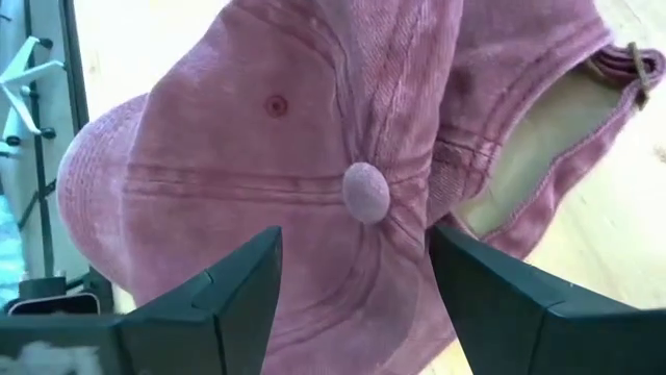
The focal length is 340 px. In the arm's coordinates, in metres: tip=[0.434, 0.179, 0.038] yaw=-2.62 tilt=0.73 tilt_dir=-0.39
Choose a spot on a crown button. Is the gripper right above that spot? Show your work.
Crown button: at (364, 193)
Spot straight below the gripper: (367, 245)
Error right in the picture ≈ 0.008 m
Error up in the picture ≈ 0.014 m
Picture right, in the arm's axes = (cos(yaw), sin(yaw)) = (cos(-2.62), sin(-2.62)) = (-0.867, -0.498)
Picture up, in the arm's axes = (-sin(yaw), cos(yaw)) = (0.498, -0.867)
Move = error right * picture right + error up * picture up = 0.008 * (-0.867, -0.498) + 0.014 * (0.498, -0.867) = (0.000, -0.016) m
New position = tip + move = (0.434, 0.179) + (0.000, -0.016) = (0.434, 0.163) m
Distance to move = sqrt(0.000^2 + (-0.016)^2) = 0.016 m
Lined up (within 0.02 m)? 0.016 < 0.02, so yes
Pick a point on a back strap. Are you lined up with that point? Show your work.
Back strap: at (615, 60)
Spot straight below the gripper: (367, 245)
Error right in the picture ≈ 0.079 m
Error up in the picture ≈ 0.064 m
Picture right, in the arm's axes = (cos(yaw), sin(yaw)) = (cos(-2.62), sin(-2.62)) = (-0.867, -0.498)
Picture up, in the arm's axes = (-sin(yaw), cos(yaw)) = (0.498, -0.867)
Move = error right * picture right + error up * picture up = 0.079 * (-0.867, -0.498) + 0.064 * (0.498, -0.867) = (-0.037, -0.095) m
New position = tip + move = (0.434, 0.179) + (-0.037, -0.095) = (0.397, 0.084) m
Distance to move = sqrt((-0.037)^2 + (-0.095)^2) = 0.102 m
Lined up (within 0.02 m)? 0.102 >= 0.02, so no
